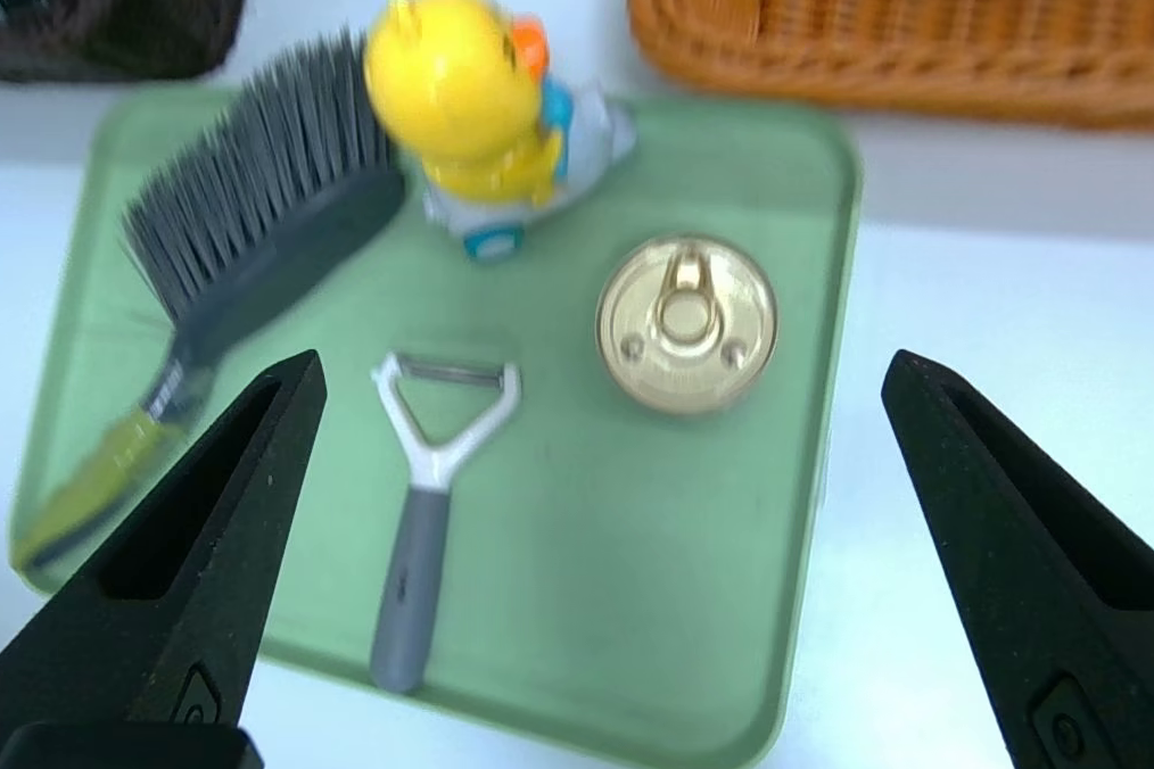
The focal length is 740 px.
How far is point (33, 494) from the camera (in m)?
0.383
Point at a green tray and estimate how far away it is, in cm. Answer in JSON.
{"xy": [635, 512], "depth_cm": 30.6}
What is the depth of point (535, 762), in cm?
30.2
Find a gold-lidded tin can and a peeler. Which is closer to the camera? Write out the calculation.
Gold-lidded tin can: pixel (685, 304), depth ≈ 27.1 cm
Peeler: pixel (412, 577), depth ≈ 30.8 cm
Compare the depths: 27.1 < 30.8
Closer to the camera: gold-lidded tin can
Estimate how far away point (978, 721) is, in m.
0.265
